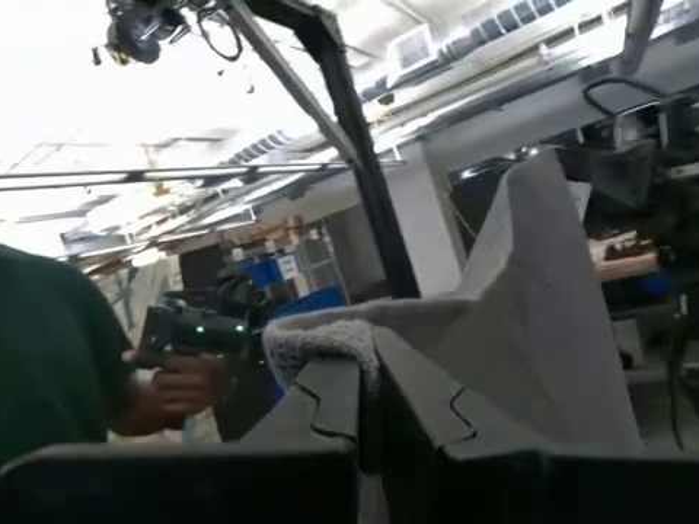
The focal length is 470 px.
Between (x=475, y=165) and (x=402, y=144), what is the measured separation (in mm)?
808

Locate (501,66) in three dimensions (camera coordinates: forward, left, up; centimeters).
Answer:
(464.1, -146.5, 189.6)

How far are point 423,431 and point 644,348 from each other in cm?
326.8

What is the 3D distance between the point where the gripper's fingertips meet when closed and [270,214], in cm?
487.7

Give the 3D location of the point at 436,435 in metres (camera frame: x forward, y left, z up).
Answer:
(0.063, -0.011, -0.023)

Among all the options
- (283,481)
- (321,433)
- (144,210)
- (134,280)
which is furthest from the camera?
(144,210)

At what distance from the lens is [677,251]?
0.44 m

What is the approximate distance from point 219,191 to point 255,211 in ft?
1.37

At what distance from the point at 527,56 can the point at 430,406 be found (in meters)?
5.21

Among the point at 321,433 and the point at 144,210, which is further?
the point at 144,210

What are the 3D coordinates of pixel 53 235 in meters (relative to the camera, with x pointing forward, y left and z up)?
(4.099, 2.688, 0.243)

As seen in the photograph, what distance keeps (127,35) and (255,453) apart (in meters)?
2.86

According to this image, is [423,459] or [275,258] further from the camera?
[275,258]

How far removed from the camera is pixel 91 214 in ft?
13.96

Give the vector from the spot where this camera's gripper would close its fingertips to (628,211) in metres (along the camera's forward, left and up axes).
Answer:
(0.290, -0.225, 0.060)

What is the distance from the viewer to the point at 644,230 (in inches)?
16.44

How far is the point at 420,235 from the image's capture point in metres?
5.21

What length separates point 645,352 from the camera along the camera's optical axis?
9.065 feet

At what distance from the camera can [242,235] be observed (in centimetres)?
463.2

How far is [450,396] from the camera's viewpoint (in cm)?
7.2

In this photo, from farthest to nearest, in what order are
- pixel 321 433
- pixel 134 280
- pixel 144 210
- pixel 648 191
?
pixel 144 210
pixel 134 280
pixel 648 191
pixel 321 433

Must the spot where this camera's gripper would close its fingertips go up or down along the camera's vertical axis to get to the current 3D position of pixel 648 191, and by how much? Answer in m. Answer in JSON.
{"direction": "up", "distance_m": 0.076}

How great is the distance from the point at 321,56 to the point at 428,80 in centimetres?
440.7

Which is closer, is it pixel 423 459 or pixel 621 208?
pixel 423 459

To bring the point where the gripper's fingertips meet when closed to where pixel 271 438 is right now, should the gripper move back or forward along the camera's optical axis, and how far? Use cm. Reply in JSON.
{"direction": "back", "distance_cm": 5.2}

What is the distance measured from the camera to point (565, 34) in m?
4.49

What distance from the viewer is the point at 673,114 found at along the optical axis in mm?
412
